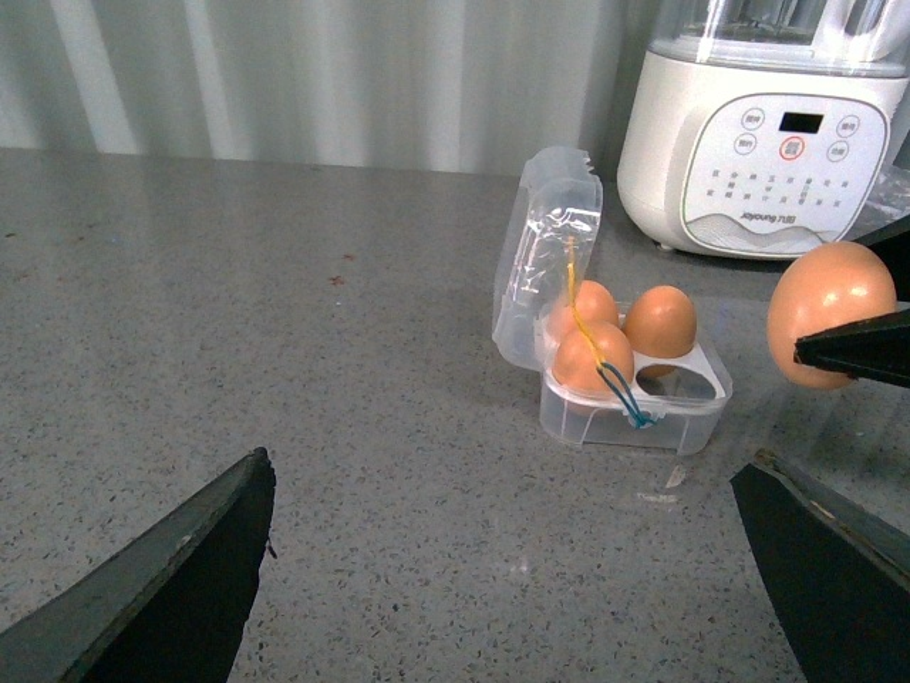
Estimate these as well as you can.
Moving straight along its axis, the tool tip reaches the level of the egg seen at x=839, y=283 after 11.8cm.
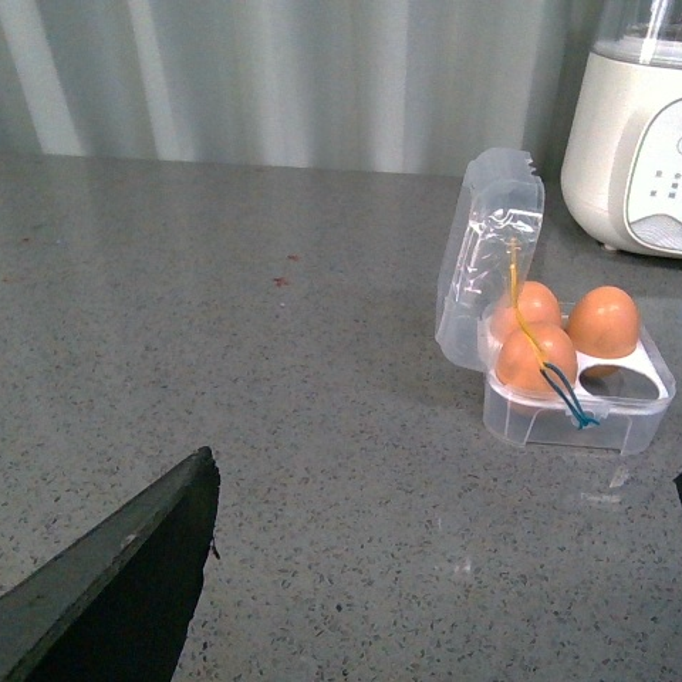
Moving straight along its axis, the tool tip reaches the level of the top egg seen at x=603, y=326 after 21.0cm.
